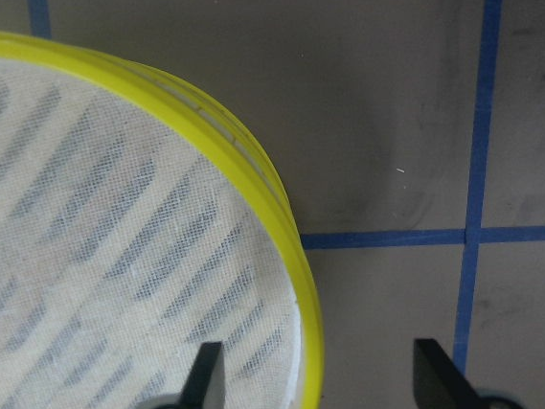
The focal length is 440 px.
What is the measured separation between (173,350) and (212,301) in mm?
27

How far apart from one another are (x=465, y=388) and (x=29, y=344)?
0.16 meters

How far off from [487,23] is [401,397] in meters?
0.24

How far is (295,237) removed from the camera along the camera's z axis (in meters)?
0.14

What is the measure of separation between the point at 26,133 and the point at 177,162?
0.177 ft

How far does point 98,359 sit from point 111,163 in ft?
0.27

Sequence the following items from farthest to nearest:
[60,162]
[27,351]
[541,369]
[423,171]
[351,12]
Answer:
[541,369], [423,171], [351,12], [27,351], [60,162]

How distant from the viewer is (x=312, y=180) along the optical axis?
0.844 feet

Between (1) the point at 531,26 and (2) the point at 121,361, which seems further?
(1) the point at 531,26

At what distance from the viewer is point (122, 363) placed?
0.614 feet

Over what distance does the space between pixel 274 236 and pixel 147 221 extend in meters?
0.06

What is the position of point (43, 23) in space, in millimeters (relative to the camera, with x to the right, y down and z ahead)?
(-118, -94, 230)

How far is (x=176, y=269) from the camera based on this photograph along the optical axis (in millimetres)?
177

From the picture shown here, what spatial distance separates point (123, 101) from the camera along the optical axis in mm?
157

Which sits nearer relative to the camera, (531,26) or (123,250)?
(123,250)

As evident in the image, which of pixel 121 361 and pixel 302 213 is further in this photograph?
pixel 302 213

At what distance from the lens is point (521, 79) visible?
0.25 meters

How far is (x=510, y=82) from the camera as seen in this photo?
0.25 m

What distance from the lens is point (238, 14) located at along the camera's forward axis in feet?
0.76

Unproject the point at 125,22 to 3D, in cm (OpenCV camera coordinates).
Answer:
(-7.6, -9.5, 23.1)

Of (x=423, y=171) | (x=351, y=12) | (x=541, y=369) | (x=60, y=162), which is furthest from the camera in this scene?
(x=541, y=369)

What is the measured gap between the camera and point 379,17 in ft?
0.77

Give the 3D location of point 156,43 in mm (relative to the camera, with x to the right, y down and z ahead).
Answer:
(-61, -85, 234)
